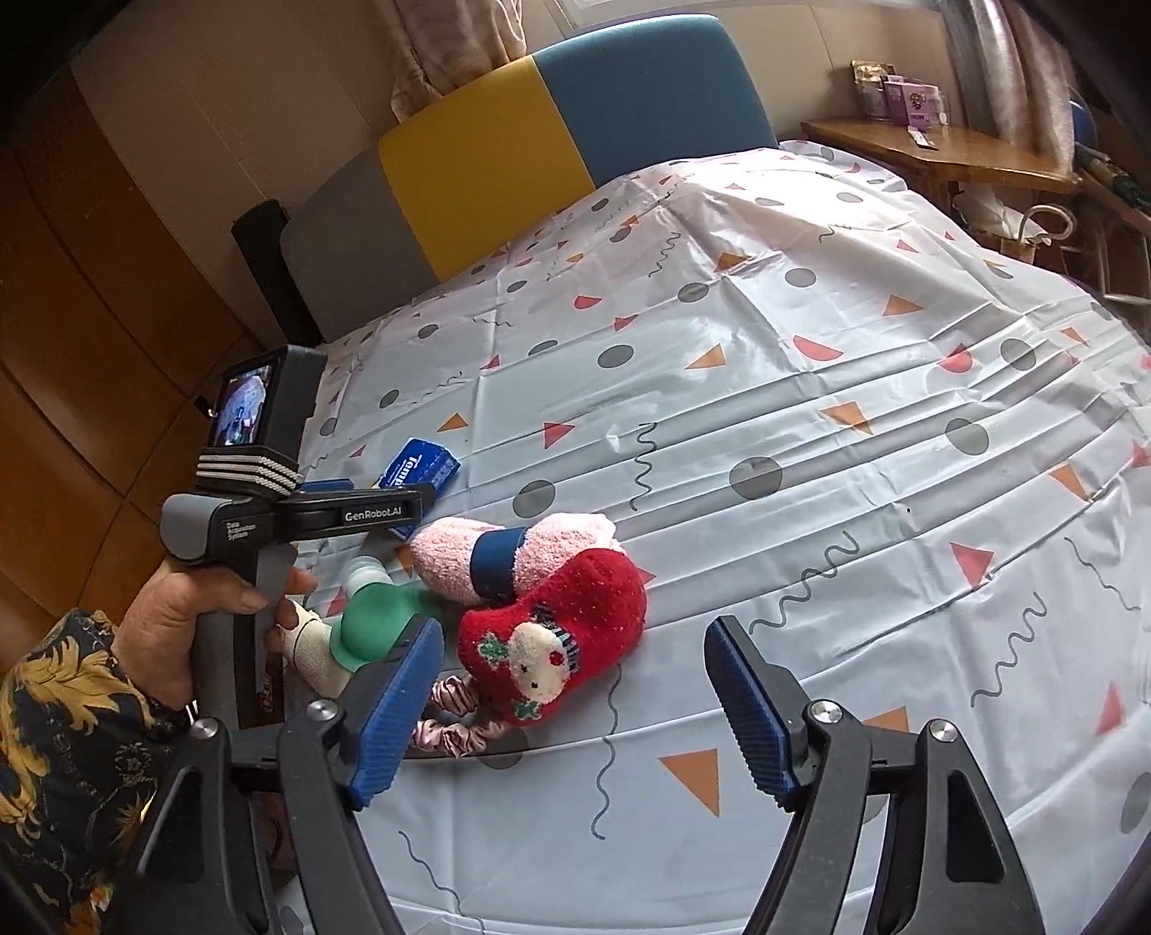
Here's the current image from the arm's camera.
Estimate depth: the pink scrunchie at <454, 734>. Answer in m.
About 0.190 meters
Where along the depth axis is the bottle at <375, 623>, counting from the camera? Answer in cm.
About 23.4 centimeters
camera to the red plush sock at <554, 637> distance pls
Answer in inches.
About 7.1 inches
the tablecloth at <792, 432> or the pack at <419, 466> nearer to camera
The tablecloth
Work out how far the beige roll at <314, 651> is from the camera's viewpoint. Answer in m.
About 0.245 meters
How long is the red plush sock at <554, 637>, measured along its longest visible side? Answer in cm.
About 8.6 centimeters
